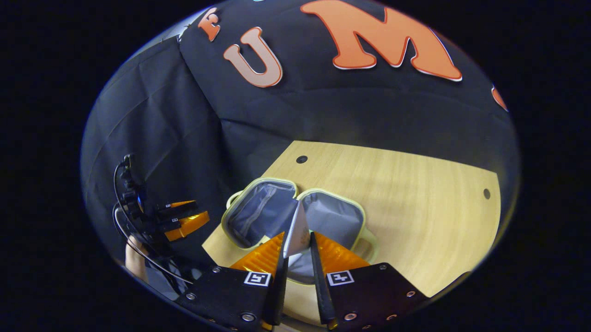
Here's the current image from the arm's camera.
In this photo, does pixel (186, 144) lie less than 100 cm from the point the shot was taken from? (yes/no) yes
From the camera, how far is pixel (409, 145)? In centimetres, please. approximately 42.1 cm
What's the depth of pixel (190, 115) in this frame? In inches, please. approximately 23.0 in
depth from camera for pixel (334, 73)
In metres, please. approximately 0.334 m
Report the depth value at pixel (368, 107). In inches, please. approximately 15.3 in
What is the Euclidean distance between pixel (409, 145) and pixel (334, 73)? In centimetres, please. approximately 38.5 cm
